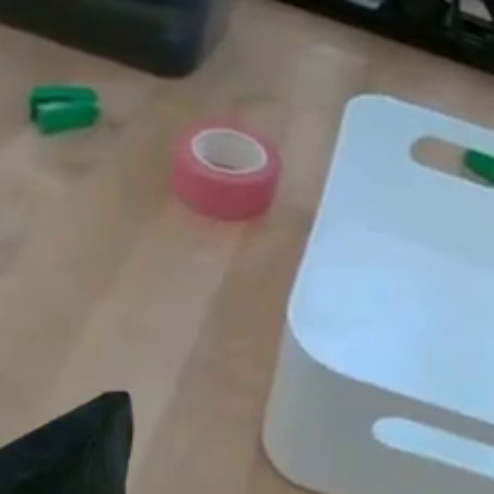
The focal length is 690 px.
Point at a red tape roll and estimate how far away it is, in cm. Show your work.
Position in the image: (225, 178)
Edge pixels: (175, 156), (274, 189)
Apparent size = √((274 − 175)² + (189 − 156)²) = 104 px
Actual size ≈ 5.7 cm
Depth = focal length × actual size / apparent size = 690 × 5.7 / 104 = 37.8 cm
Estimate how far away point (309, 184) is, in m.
0.43
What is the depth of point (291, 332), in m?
0.23
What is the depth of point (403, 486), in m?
0.26
